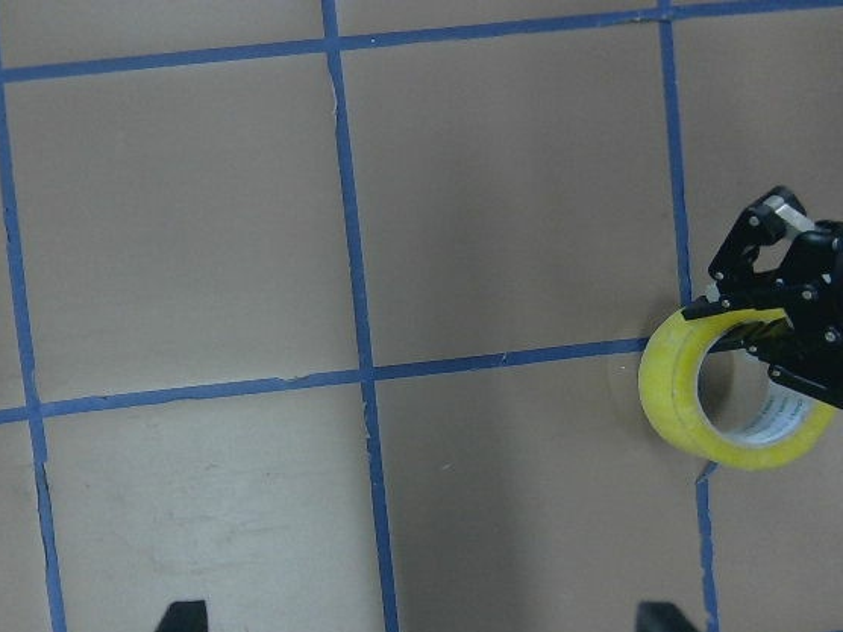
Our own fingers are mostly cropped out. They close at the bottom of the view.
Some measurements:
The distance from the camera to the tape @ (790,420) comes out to 468 millimeters.
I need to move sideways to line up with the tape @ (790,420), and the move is 271 millimeters to the right.
